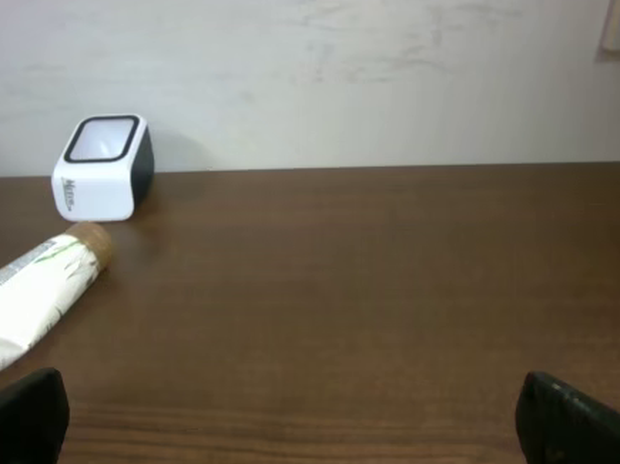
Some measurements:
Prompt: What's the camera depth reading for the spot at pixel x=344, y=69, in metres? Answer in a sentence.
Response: It's 0.565 m away.

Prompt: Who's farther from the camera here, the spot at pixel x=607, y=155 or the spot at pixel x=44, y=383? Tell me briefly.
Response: The spot at pixel x=607, y=155, I'd say.

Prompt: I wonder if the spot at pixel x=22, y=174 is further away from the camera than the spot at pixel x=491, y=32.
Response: Yes.

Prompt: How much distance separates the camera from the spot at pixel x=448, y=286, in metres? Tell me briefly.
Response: 0.400 m from the camera.

